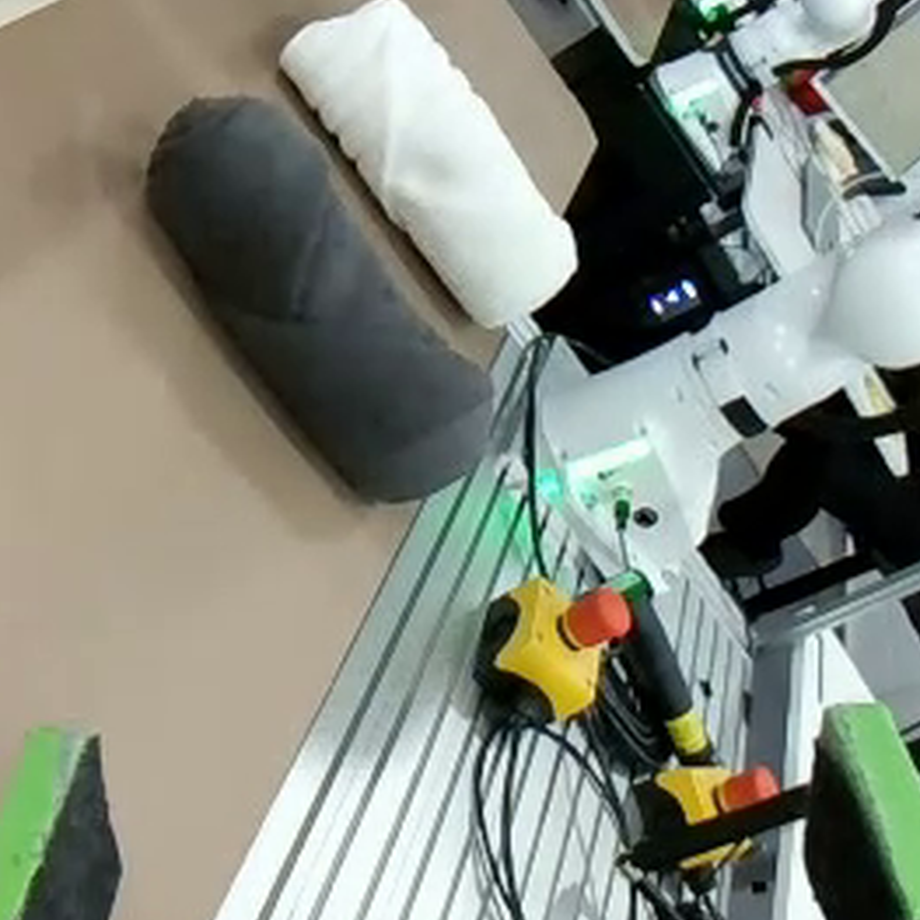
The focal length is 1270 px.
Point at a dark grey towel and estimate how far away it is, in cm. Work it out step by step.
Position in the image: (393, 411)
Opposite edges: (182, 114), (451, 485)
Size in the image = √((451 - 182)² + (485 - 114)²) = 458 px
True size ≈ 21.0 cm
Depth = focal length · true size / size in the image = 1270 · 21.0 / 458 = 58.2 cm
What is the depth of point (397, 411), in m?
0.57
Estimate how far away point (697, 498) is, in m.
1.13
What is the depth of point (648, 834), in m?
0.97
